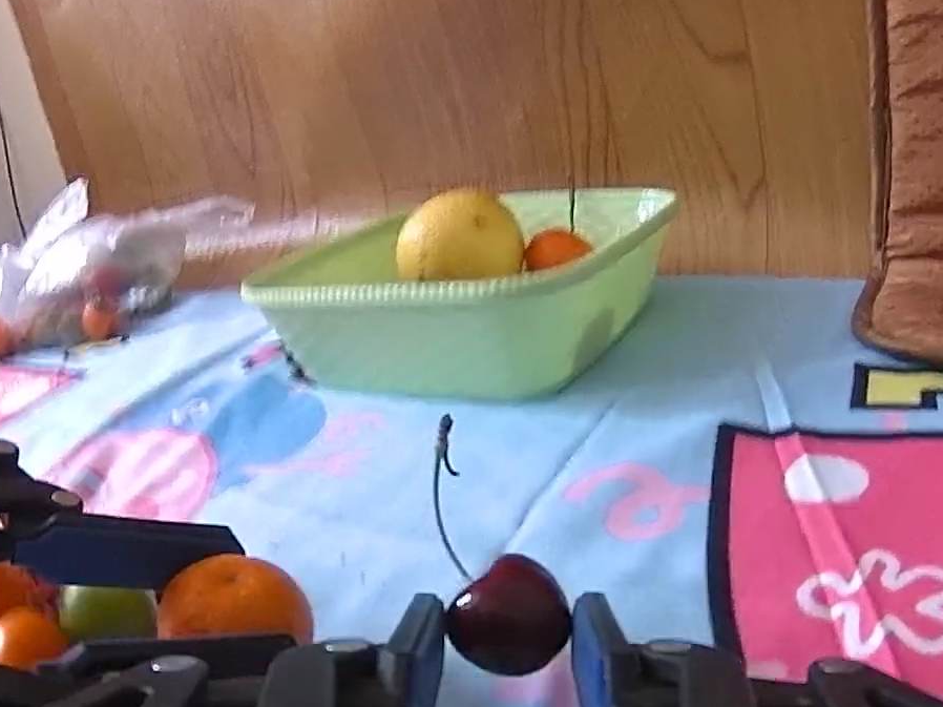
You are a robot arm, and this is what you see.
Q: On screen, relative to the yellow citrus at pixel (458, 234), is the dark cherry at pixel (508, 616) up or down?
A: down
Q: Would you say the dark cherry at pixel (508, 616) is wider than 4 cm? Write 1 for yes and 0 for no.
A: 0
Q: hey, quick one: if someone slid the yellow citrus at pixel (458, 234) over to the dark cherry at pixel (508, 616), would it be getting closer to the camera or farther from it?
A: closer
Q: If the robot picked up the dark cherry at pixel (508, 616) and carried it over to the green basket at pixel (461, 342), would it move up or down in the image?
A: up
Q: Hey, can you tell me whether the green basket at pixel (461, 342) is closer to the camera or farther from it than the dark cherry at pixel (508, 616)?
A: farther
